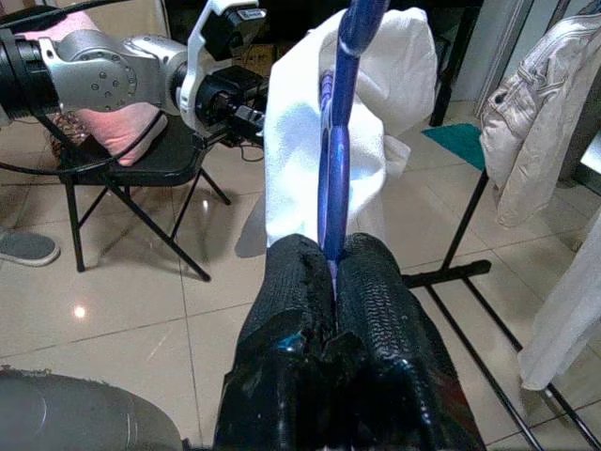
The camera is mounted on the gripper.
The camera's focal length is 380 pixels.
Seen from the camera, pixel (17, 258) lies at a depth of 120 centimeters.
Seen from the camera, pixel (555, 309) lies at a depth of 77 centimeters.
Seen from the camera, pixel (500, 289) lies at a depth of 112 centimeters.
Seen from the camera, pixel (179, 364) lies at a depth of 97 centimeters.
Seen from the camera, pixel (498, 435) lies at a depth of 85 centimeters.
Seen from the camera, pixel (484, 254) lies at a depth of 123 centimeters.
